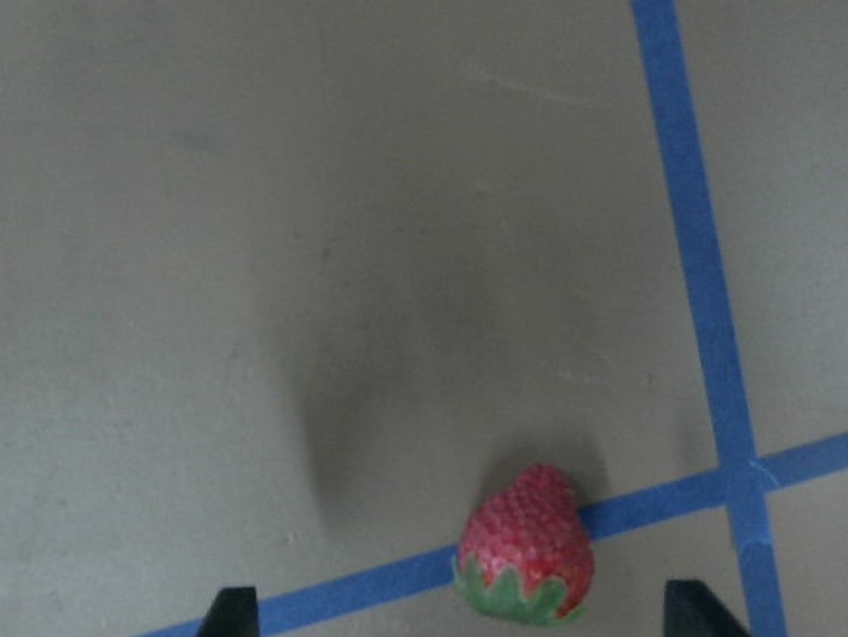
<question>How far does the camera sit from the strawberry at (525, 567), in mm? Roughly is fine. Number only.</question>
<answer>151</answer>
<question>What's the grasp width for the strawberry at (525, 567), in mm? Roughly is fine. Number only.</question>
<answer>28</answer>
